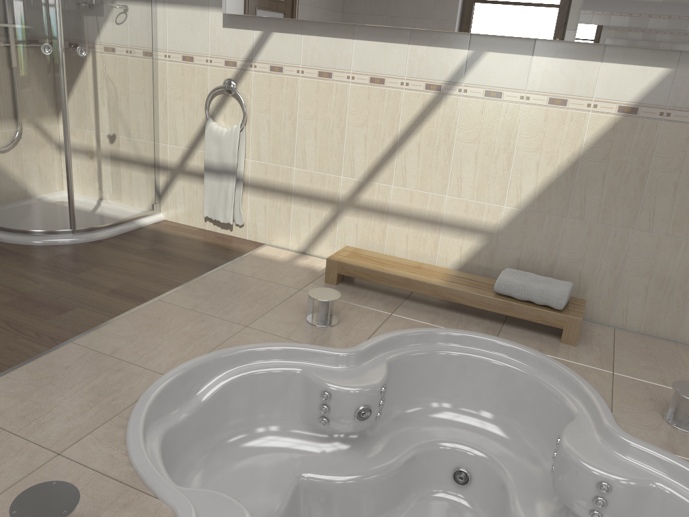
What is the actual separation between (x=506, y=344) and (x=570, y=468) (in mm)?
688

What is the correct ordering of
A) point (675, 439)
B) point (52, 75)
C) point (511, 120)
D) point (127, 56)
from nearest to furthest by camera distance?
1. point (675, 439)
2. point (511, 120)
3. point (52, 75)
4. point (127, 56)

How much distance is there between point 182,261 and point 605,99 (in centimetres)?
228

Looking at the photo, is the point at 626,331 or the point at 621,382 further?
the point at 626,331

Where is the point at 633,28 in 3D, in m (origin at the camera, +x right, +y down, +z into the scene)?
(1.22, -0.97, 2.51)

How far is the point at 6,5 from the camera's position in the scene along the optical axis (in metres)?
2.94

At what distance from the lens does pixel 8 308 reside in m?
2.58

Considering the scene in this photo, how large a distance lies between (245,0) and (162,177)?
1270mm

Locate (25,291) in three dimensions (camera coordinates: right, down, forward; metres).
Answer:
(-1.48, 0.15, 2.76)

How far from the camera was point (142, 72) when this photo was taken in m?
3.54

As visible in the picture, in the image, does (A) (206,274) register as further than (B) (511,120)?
Yes

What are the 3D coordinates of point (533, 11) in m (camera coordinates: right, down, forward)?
(0.84, -1.10, 2.65)

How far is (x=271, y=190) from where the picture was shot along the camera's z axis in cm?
356

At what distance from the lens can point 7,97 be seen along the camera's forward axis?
121 inches

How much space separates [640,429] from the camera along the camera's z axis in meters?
2.14

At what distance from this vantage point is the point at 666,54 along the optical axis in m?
2.56

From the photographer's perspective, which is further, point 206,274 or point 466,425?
point 206,274

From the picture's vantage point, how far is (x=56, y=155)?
324 cm

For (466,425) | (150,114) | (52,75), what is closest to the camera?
(466,425)

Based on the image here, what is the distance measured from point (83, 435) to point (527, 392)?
1.75m

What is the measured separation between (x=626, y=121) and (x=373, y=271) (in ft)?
4.47

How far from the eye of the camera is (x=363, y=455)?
97.2 inches

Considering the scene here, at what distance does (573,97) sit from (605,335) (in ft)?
3.73
